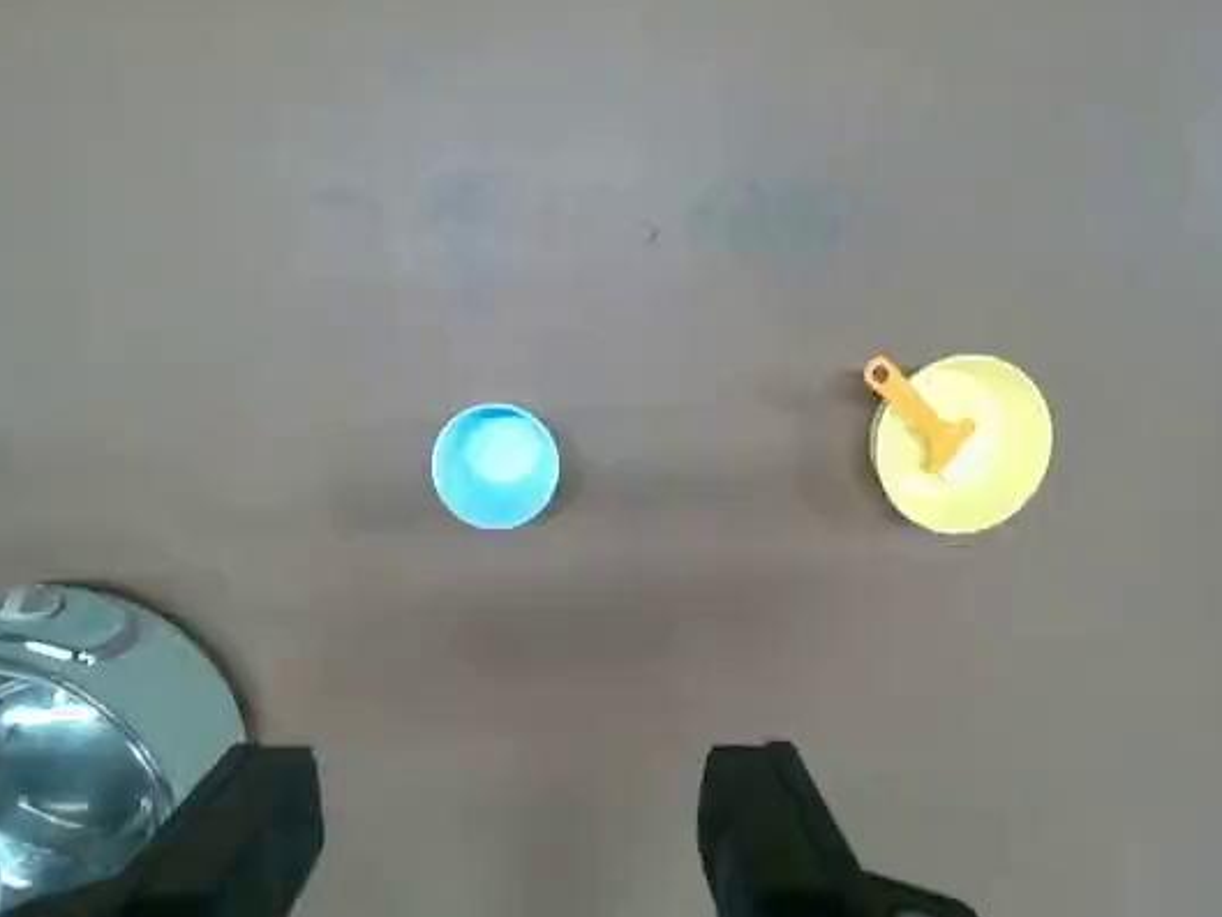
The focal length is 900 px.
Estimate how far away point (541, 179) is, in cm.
58.8
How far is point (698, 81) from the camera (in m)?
0.580
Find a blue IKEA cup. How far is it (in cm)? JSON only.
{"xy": [493, 463], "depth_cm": 61.3}
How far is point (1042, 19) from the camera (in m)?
0.581
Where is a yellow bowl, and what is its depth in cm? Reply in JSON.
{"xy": [996, 472], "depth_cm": 61.7}
